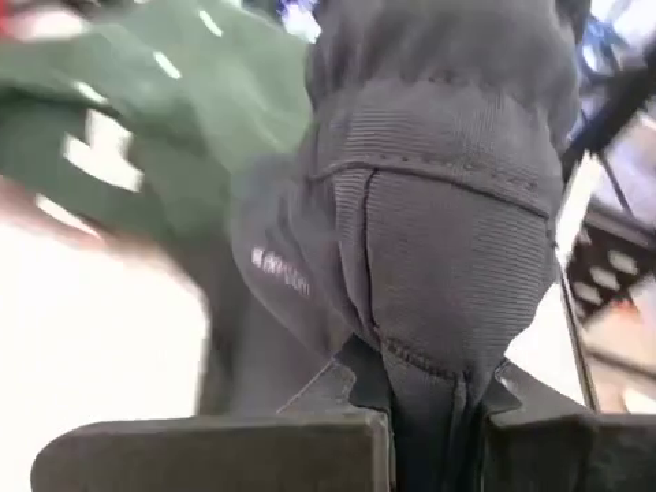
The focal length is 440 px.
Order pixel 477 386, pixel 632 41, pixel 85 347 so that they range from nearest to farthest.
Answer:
pixel 477 386
pixel 85 347
pixel 632 41

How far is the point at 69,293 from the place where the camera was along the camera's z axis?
350 millimetres

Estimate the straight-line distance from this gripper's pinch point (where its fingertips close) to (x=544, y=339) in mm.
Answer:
431

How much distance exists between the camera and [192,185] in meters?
0.35

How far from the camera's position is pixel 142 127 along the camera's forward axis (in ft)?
1.11

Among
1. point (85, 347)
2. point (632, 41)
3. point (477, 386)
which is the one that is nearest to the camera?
point (477, 386)

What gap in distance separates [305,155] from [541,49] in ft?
0.17

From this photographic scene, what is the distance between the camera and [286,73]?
1.529 feet

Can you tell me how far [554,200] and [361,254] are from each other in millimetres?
38

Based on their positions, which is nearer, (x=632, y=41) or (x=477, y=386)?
(x=477, y=386)

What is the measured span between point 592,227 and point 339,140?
0.72 m

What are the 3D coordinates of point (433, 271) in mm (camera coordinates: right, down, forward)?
(18, 4, 74)

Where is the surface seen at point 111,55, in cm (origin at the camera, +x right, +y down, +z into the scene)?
(-17.3, -15.3, 37.1)

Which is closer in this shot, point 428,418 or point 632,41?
point 428,418

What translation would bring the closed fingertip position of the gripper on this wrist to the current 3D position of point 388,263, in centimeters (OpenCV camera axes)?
(-0.9, -1.7, -3.2)

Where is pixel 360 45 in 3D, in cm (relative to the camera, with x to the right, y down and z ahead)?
(0.7, -4.0, 8.7)

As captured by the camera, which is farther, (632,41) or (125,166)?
(632,41)

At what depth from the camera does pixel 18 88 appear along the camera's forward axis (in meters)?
0.33

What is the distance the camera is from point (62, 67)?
339mm

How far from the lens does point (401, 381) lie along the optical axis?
0.07 metres

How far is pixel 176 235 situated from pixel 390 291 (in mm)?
330

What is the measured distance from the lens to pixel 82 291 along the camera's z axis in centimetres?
35.3

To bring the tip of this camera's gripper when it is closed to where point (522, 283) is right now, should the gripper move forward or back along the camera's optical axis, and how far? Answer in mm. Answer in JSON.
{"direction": "back", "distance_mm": 33}

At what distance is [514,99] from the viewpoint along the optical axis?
81 millimetres

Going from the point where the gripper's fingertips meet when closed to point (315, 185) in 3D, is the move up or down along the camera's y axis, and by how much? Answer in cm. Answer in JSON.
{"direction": "up", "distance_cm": 3.2}

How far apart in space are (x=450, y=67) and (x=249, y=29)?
0.46 metres

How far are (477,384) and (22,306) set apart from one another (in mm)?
360
